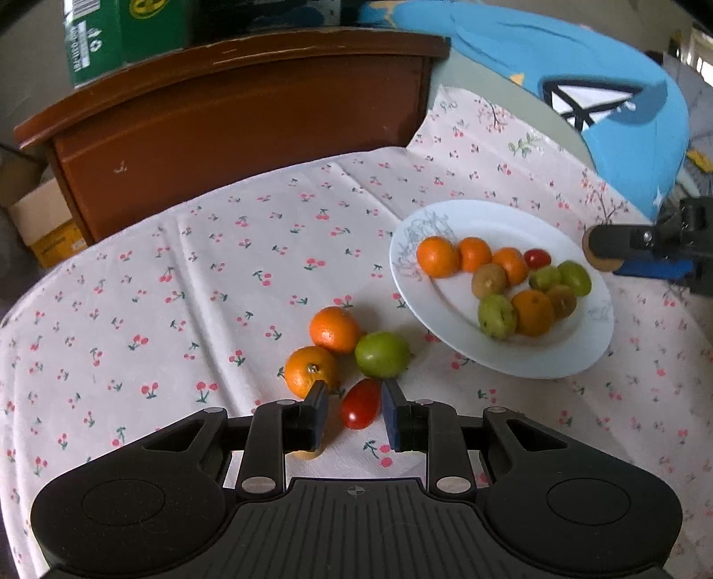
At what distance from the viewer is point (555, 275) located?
0.780 feet

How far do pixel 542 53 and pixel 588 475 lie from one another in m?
0.37

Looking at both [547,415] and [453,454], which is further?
[547,415]

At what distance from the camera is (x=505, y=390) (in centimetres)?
20.0

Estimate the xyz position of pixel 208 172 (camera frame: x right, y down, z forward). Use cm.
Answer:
(-16.2, -14.7, 31.5)

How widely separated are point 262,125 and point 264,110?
0.02 metres

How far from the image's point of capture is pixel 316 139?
357mm

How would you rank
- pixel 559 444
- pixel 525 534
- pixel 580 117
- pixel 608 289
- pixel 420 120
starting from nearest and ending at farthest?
pixel 525 534
pixel 559 444
pixel 580 117
pixel 608 289
pixel 420 120

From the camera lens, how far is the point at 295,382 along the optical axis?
183mm

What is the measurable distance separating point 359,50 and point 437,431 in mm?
366

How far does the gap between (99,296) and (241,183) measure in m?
0.19

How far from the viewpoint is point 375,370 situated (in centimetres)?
19.1

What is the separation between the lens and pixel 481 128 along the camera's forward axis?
33.7cm

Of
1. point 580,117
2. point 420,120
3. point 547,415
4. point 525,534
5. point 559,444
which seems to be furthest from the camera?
point 420,120

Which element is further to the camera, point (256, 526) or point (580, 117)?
point (580, 117)

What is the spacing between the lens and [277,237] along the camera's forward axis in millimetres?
288

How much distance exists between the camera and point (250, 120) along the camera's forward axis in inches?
11.70

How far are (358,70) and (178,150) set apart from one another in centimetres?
21.7

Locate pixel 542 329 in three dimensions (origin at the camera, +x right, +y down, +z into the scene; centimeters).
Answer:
(13.1, 1.5, 21.1)

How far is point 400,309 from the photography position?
24.4 centimetres

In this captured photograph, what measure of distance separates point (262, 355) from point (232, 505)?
0.16 m

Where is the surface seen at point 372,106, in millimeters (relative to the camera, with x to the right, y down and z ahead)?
(19, -250, 358)

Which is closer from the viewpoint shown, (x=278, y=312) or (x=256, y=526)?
(x=256, y=526)
